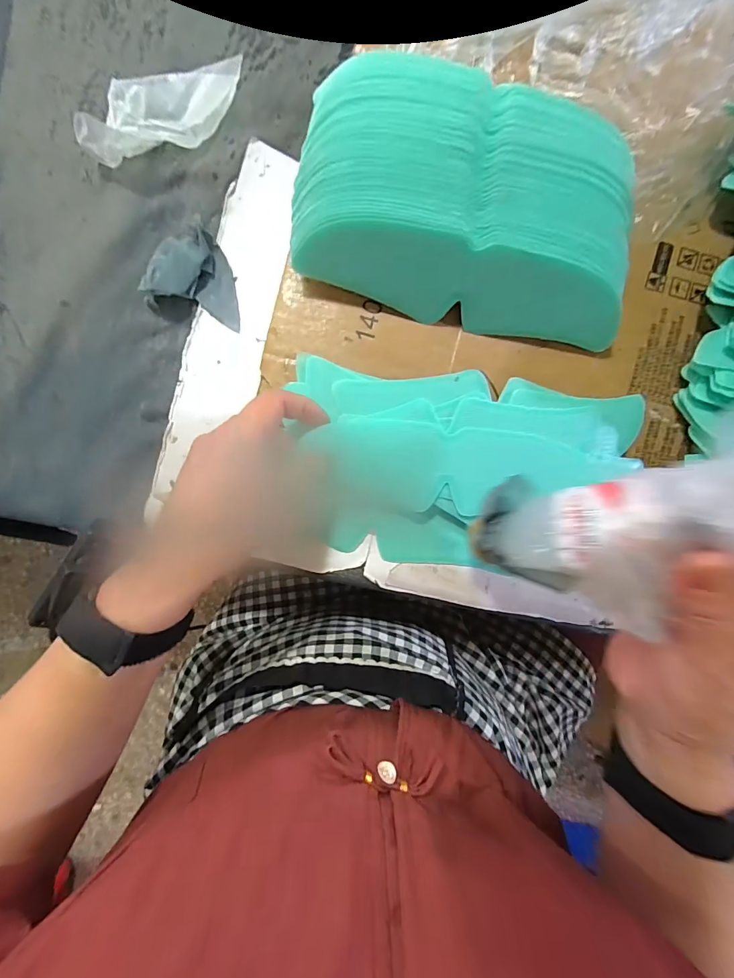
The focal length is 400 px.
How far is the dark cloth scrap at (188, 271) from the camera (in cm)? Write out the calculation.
Edges: (163, 240), (238, 331)
True size ≈ 8.7 cm
Size in the image = √((238 − 163)² + (331 − 240)²) = 118 px
Depth = focal length × true size ÷ size in the image = 400 × 8.7 ÷ 118 = 29.5 cm
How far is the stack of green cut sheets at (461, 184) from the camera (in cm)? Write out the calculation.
Edges: (300, 160), (632, 229)
True size ≈ 23.6 cm
Size in the image = √((632 − 300)² + (229 − 160)²) = 339 px
Depth = focal length × true size ÷ size in the image = 400 × 23.6 ÷ 339 = 27.8 cm
